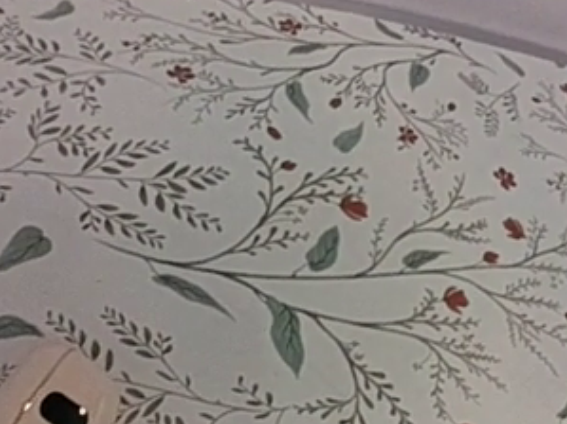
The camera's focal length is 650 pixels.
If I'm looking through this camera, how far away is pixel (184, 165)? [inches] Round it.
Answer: Approximately 13 inches
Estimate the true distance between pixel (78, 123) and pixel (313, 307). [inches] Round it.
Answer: Approximately 6 inches
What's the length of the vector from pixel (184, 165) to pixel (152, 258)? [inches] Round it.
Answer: Approximately 2 inches
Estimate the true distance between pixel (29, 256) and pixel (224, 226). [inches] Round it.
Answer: Approximately 4 inches
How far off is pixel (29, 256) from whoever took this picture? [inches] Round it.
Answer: Approximately 11 inches
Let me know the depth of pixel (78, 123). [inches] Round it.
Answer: Approximately 13 inches
